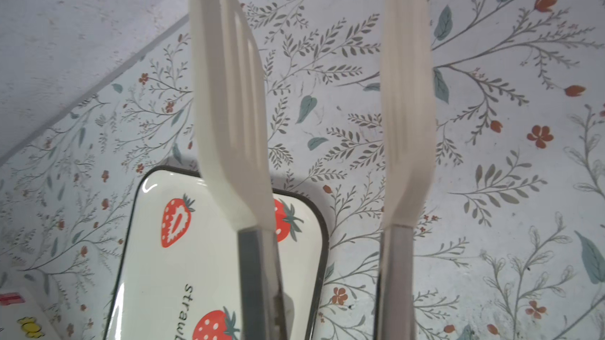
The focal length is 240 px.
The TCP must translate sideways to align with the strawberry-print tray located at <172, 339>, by 18.2 centimetres to the left.
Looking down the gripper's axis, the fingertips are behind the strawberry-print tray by 11.9 centimetres.
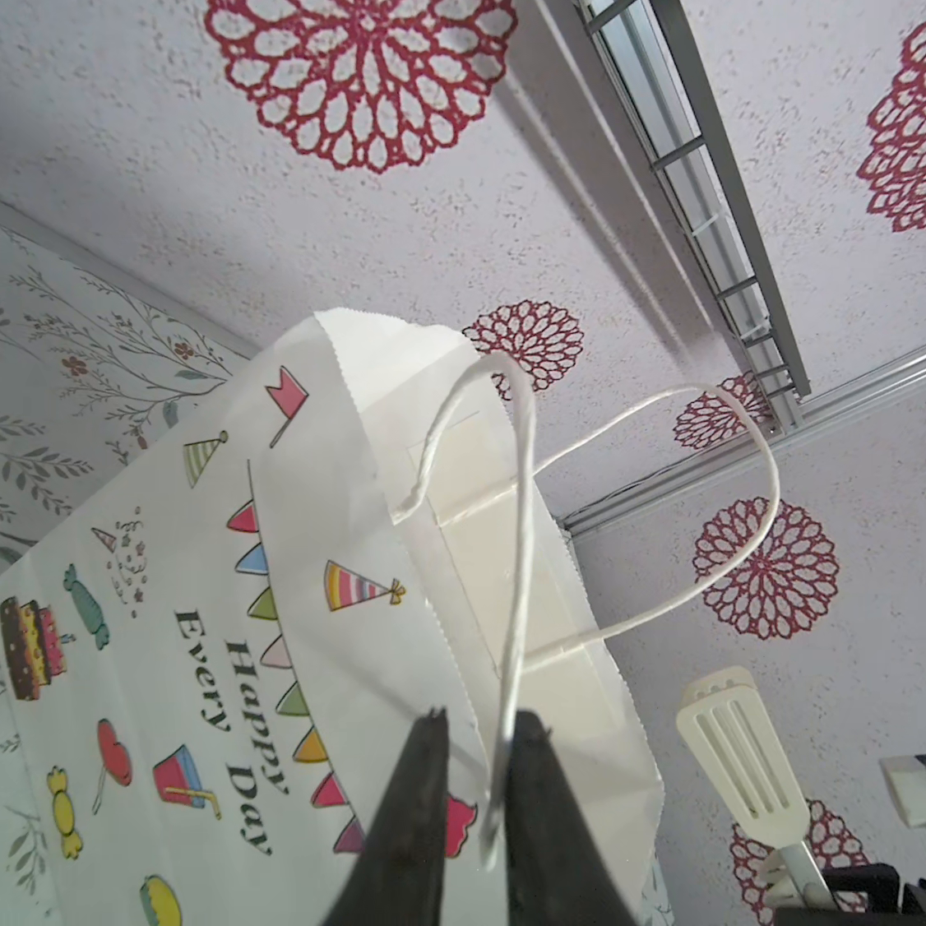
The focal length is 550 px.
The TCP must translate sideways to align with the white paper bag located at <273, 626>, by 6.5 centimetres to the left.
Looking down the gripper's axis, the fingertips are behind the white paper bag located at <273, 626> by 7.5 centimetres.
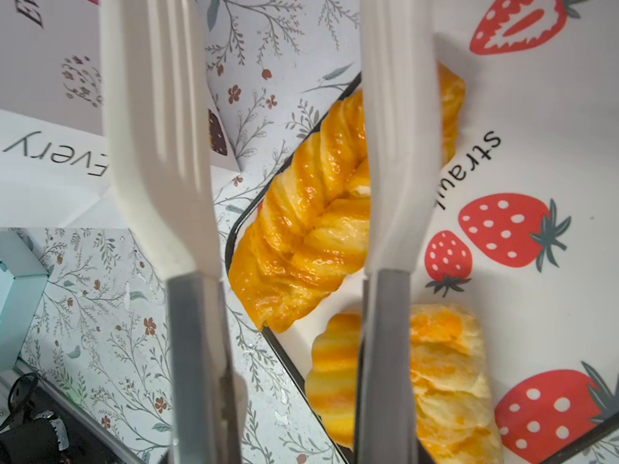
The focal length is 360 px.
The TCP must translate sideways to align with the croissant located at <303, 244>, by 0.7 centimetres to the right.
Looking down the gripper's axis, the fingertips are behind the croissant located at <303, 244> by 18.1 centimetres.
